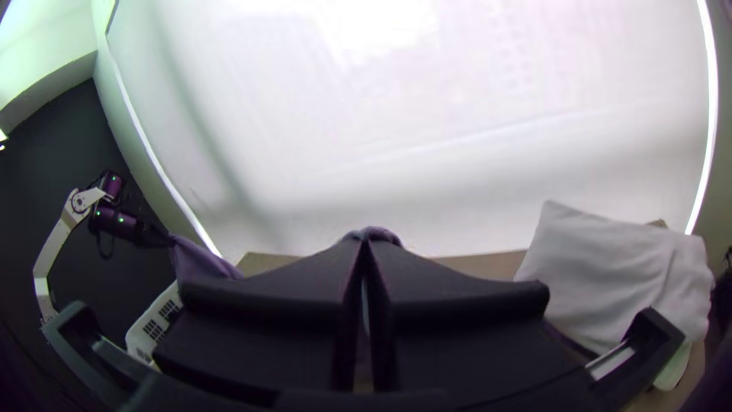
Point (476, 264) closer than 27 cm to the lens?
nope

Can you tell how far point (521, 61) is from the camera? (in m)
0.331

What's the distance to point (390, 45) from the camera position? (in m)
0.394

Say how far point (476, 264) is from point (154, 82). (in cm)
111.2

